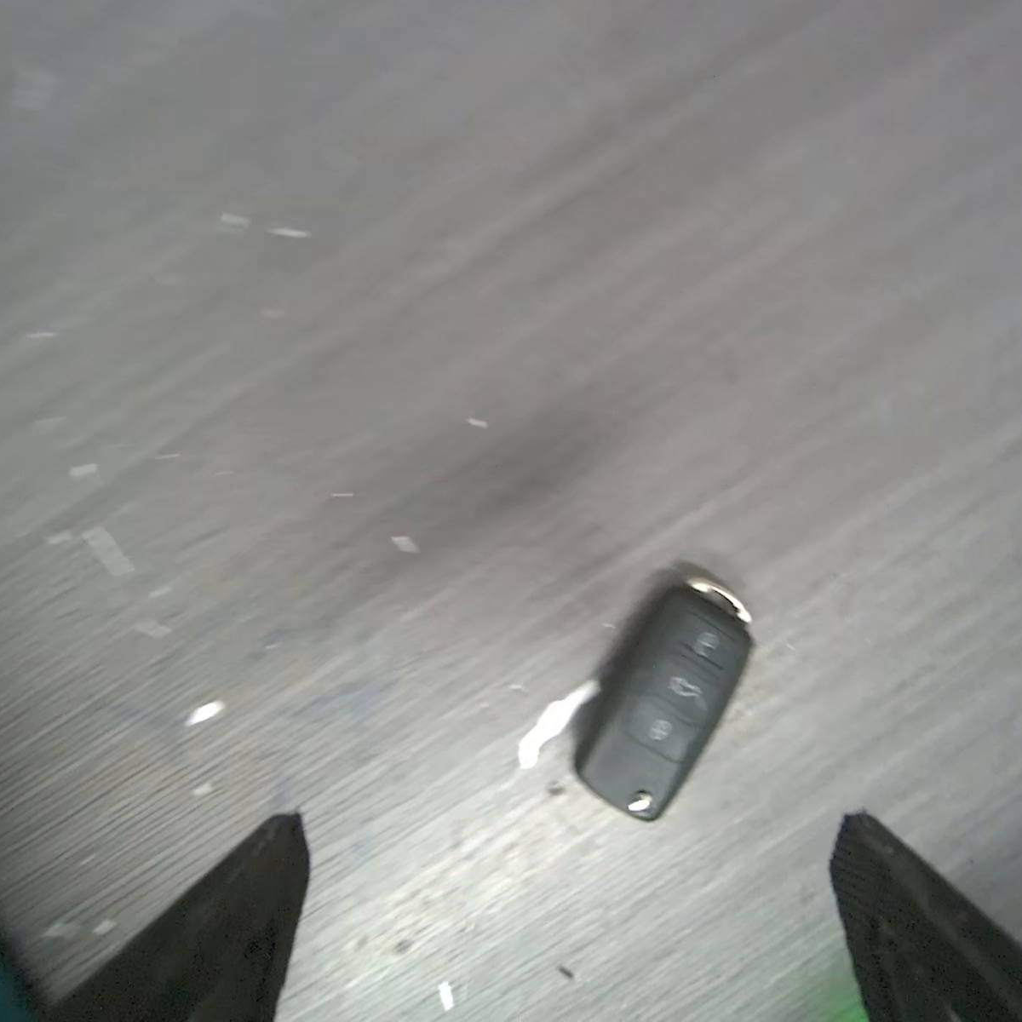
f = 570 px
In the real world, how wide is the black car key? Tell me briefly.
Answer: I'd say 33mm.
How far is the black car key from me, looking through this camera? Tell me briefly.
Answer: Somewhere near 166mm.
